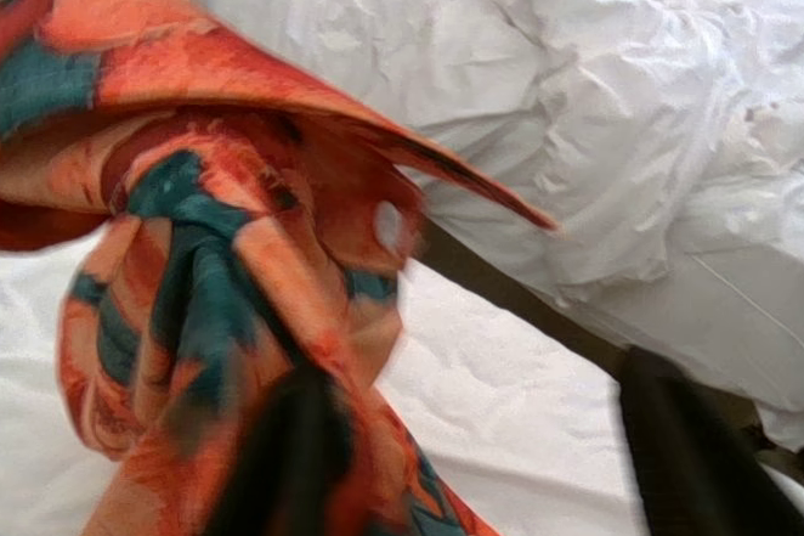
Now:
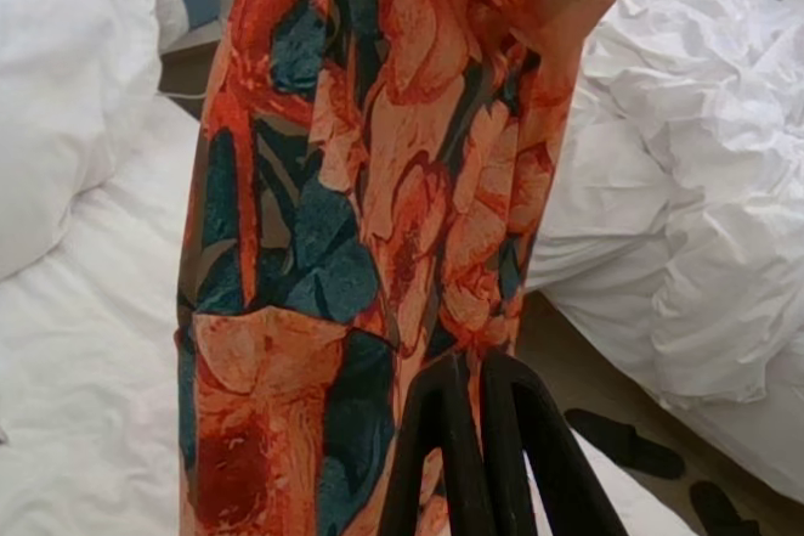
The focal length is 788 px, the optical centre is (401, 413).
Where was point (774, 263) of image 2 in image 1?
[661, 113]
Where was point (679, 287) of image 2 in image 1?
[563, 155]
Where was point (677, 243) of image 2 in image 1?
[555, 108]
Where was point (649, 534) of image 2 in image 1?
[573, 383]
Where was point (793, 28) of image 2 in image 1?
out of view
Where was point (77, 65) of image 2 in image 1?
out of view
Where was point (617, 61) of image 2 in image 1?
out of view
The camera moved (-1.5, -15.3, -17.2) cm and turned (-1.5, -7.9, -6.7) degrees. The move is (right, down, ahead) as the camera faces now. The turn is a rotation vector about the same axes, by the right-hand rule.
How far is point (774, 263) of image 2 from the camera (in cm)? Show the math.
Match in image 1: (661, 113)
Lens distortion: small
With the camera's turn undone = (661, 113) rotated by (1.5, 7.9, 6.7) degrees = (829, 111)
Shift in y = 111 - 263 = -152 px
Pixels from centre = 111 - 413 = -302 px
Depth = (focal length × move down - pixels from centre × move ahead) / shift = (788 × (-15.3) - (-302) × (-17.2)) / (-152) = (-12056.4 - 5194.4) / (-152) = -17250.8 / (-152) = 113.5 cm
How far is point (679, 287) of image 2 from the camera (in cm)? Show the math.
Match in image 1: (563, 155)
Lens distortion: small
With the camera's turn undone = (563, 155) rotated by (1.5, 7.9, 6.7) degrees = (714, 149)
Shift in y = 149 - 287 = -138 px
Pixels from centre = 149 - 413 = -264 px
Depth = (focal length × move down - pixels from centre × move ahead) / shift = (788 × (-15.3) - (-264) × (-17.2)) / (-138) = (-12056.4 - 4540.8) / (-138) = -16597.2 / (-138) = 120.3 cm
